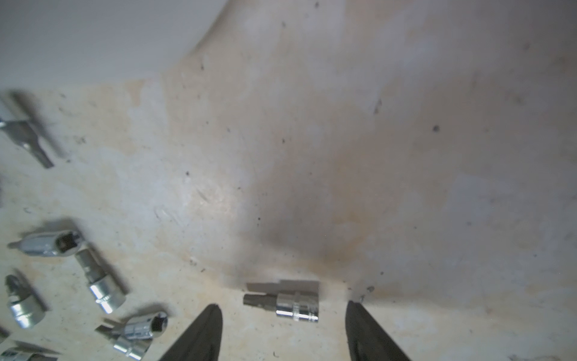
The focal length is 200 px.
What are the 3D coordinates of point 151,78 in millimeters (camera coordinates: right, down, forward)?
(-45, -35, 68)

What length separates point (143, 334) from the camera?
4.46 inches

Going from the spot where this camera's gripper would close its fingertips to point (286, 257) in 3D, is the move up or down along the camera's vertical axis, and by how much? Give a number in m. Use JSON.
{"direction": "up", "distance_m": 0.023}

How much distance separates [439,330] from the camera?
10.0 centimetres

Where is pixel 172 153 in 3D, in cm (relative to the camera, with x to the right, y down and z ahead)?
(-4.3, -1.3, 7.8)

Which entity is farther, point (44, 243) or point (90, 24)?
point (44, 243)

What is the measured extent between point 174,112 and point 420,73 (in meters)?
0.080

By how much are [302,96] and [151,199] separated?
0.244 ft

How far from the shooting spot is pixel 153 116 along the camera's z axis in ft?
0.240

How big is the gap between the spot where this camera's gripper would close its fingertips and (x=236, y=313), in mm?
34

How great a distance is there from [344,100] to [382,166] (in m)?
0.025

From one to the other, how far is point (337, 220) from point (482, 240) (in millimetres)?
56

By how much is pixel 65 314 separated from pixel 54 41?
15.4cm

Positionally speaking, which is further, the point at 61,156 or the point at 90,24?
the point at 61,156

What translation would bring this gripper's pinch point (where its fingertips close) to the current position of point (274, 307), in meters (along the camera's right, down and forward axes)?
(-0.006, 0.003, 0.005)

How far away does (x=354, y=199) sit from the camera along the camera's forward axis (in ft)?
0.254

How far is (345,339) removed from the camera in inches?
4.32

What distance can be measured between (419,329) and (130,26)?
0.541 feet

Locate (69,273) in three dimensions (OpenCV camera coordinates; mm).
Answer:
(-123, 44, 115)

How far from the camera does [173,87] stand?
2.70 inches

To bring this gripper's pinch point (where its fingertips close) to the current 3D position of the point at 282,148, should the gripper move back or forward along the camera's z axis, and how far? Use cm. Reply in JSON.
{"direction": "back", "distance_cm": 2.2}

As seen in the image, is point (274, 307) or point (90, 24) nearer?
point (90, 24)

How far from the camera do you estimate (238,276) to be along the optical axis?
100mm

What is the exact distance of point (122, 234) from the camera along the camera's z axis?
0.322ft

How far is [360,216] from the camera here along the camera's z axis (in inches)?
3.14
